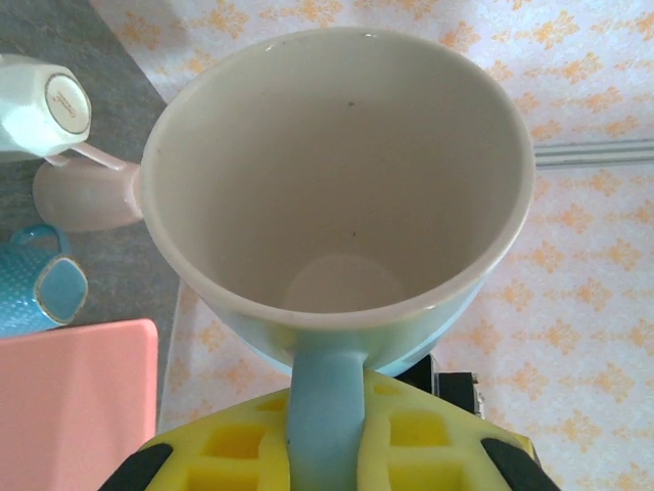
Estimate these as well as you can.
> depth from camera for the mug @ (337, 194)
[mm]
~144 millimeters.
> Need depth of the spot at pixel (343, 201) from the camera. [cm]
~14.6 centimeters.
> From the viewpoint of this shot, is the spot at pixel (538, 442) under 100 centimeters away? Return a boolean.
True
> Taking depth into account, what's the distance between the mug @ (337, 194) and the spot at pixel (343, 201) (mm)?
~4 millimeters.
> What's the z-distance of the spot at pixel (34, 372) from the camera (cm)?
~40.1 centimeters.
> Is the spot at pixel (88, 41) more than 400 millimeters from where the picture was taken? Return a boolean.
True
